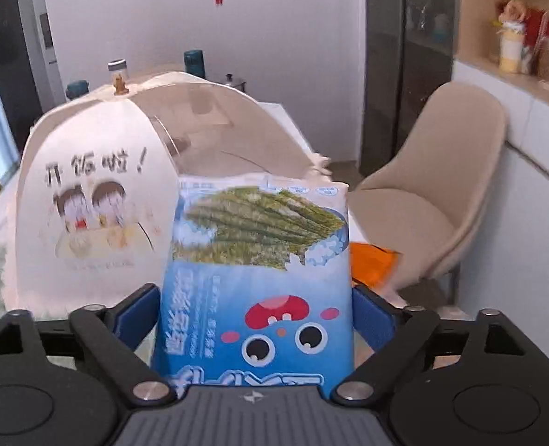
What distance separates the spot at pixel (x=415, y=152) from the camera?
1178 mm
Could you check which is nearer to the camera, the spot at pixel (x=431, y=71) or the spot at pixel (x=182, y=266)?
the spot at pixel (x=182, y=266)
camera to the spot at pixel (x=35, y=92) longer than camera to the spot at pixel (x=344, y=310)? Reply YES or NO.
YES
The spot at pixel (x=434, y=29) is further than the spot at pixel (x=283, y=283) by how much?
1023 mm
